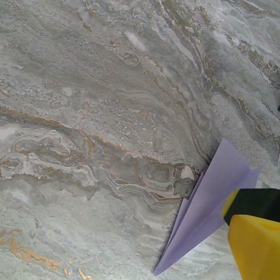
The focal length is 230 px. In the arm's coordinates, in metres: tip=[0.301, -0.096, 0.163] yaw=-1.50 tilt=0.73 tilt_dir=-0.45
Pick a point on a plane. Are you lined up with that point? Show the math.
Plane: pixel (205, 207)
Going straight down, the gripper lands at: (50, 201)
Offset right in the picture ≈ 0.197 m
Offset up in the picture ≈ -0.015 m
Picture right, in the arm's axes = (cos(yaw), sin(yaw)) = (cos(-1.50), sin(-1.50)) = (0.071, -0.997)
Picture up, in the arm's axes = (-sin(yaw), cos(yaw)) = (0.997, 0.071)
Move = offset right · picture right + offset up · picture up = 0.197 · (0.071, -0.997) + (-0.015) · (0.997, 0.071) = (-0.001, -0.197) m
Target = tip + move = (0.301, -0.096) + (-0.001, -0.197) = (0.300, -0.293) m
Distance to move = √((-0.001)² + (-0.197)²) = 0.197 m
Lined up (within 0.02 m)? 0.197 ≥ 0.02, so no
